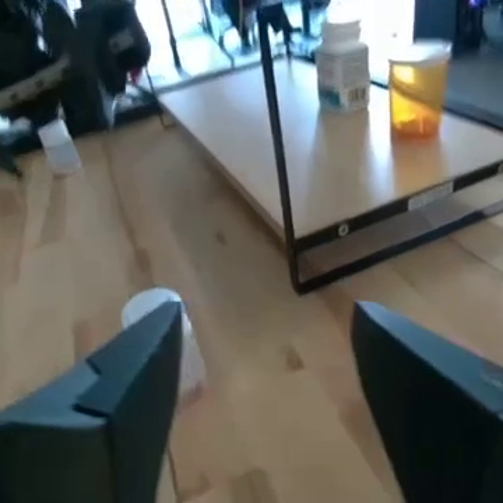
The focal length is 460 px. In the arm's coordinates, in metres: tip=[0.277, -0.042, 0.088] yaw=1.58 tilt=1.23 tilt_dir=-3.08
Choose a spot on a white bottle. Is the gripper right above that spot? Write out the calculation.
White bottle: at (341, 55)
Where the gripper would land: (302, 487)
Gap right in the picture ≈ 0.060 m
Gap up in the picture ≈ 0.275 m
Picture right, in the arm's axes = (cos(yaw), sin(yaw)) = (cos(1.58), sin(1.58)) = (-0.009, 1.000)
Picture up, in the arm's axes = (-sin(yaw), cos(yaw)) = (-1.000, -0.009)
Move = gap right × picture right + gap up × picture up = 0.060 × (-0.009, 1.000) + 0.275 × (-1.000, -0.009) = (-0.276, 0.058) m
Goal = tip + move = (0.277, -0.042) + (-0.276, 0.058) = (0.001, 0.016) m
Distance to move = √((-0.276)² + 0.058²) = 0.282 m
Lined up (within 0.02 m)? 0.282 ≥ 0.02, so no
